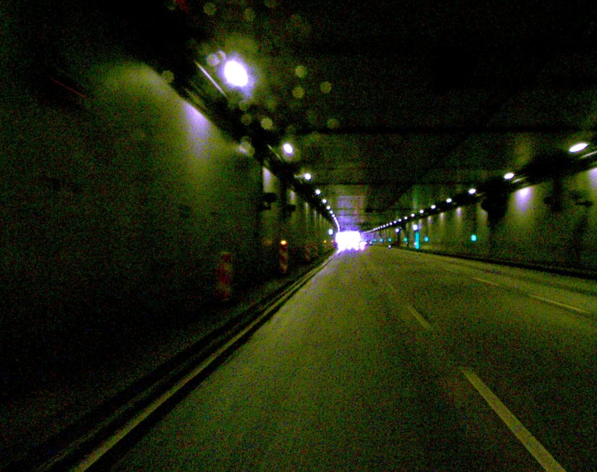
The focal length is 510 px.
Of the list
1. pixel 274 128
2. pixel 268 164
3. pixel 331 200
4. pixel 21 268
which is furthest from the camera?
pixel 331 200

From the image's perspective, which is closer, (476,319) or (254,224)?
(476,319)

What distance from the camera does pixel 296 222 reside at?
28381 millimetres

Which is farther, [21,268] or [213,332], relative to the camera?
[213,332]

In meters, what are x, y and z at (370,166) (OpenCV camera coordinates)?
(3.61, -3.39, 24.61)

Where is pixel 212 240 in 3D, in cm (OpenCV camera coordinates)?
(-191, 10, 1172)

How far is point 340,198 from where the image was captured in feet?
141

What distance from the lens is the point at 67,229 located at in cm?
598

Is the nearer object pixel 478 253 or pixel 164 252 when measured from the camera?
pixel 164 252

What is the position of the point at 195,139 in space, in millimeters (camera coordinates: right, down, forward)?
(-2059, -1960, 10616)

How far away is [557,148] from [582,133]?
124 inches

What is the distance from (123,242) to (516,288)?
38.4 feet

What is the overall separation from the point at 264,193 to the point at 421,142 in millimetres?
6026

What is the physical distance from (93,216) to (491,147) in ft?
54.2

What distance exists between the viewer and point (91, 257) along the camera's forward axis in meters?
6.47

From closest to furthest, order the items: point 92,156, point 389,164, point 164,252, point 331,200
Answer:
point 92,156
point 164,252
point 389,164
point 331,200

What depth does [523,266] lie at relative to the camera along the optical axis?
2289 cm

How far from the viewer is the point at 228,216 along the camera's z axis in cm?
1321

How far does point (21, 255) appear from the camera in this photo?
5194 millimetres

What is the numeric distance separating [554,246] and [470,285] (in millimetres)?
9100

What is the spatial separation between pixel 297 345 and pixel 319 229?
125ft

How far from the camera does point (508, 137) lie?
16.9 metres

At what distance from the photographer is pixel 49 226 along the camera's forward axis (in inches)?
223
